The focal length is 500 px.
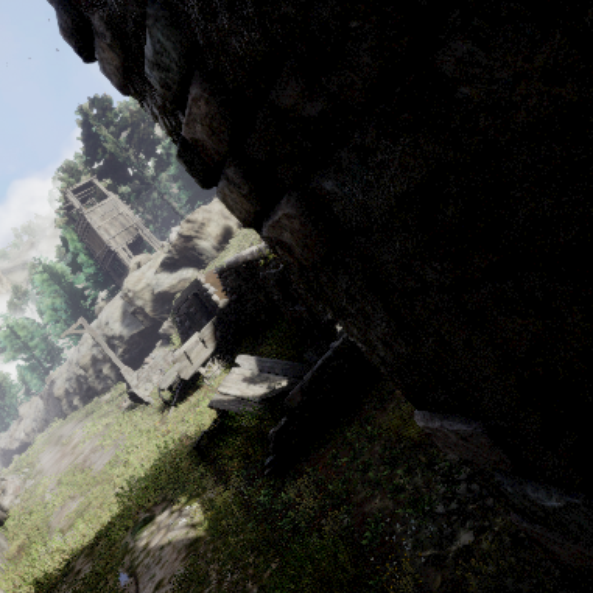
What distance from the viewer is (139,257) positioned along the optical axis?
31.2 metres

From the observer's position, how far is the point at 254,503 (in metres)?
8.88

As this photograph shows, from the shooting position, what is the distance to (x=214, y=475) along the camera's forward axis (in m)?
10.8

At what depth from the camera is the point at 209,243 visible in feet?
94.0

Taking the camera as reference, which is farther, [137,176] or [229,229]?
[137,176]

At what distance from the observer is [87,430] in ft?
73.5

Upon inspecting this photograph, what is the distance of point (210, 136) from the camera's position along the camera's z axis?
2836mm

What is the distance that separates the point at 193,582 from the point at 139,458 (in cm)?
743

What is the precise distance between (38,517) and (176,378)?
6.41 meters

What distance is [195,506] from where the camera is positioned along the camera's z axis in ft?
32.9

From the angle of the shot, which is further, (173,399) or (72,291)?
(72,291)

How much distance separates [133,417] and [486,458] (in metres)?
19.0

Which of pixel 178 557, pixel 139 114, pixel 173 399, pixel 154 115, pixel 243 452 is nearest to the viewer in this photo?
pixel 154 115

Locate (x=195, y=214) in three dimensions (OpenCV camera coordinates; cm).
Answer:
(-593, -486, 2811)

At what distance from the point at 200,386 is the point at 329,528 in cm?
1121

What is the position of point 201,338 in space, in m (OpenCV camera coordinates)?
(-3.39, 1.38, 17.67)

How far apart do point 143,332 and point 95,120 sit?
2174cm

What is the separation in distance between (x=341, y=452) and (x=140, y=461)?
8.24 meters

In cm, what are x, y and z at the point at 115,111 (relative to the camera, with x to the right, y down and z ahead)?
(-1622, -1661, 4132)

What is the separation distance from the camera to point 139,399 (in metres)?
21.2

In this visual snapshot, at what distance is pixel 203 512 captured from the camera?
9.69 metres

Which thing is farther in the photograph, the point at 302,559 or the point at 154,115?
the point at 302,559

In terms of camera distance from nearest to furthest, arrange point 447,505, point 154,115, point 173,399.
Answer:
point 154,115 < point 447,505 < point 173,399
